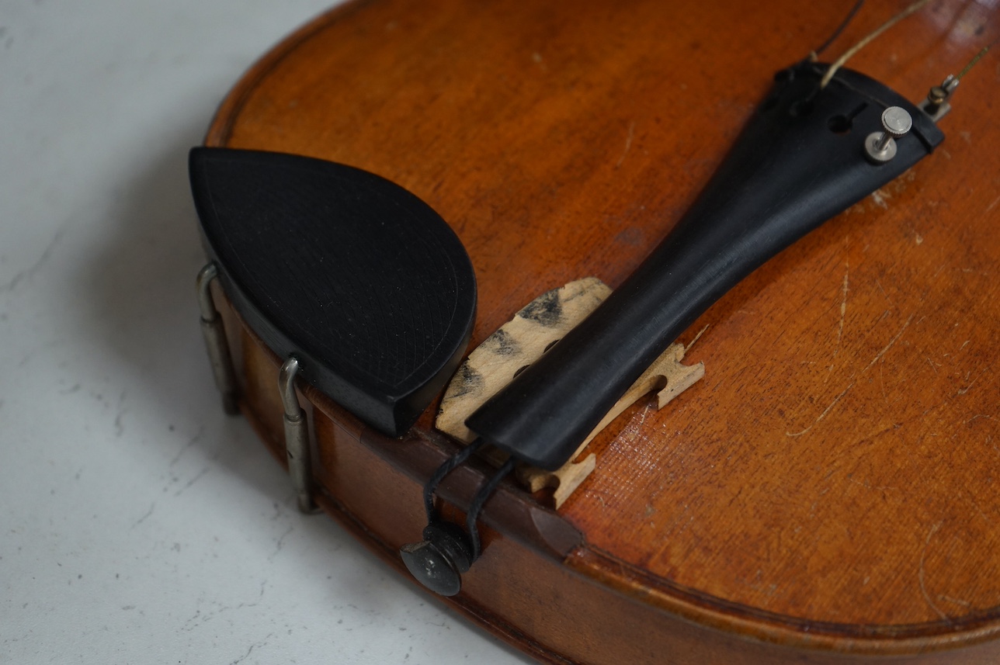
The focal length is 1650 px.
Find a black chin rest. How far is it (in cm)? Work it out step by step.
Position in the image: (338, 276)
Endpoints: (194, 148), (448, 376)
Size in the image = √((448 − 194)² + (376 − 148)²) = 341 px
Actual size ≈ 7.6 cm
Depth = focal length × actual size ÷ size in the image = 1650 × 7.6 ÷ 341 = 36.8 cm
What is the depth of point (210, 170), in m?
0.382
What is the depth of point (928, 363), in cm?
37.2
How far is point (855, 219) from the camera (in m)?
0.398
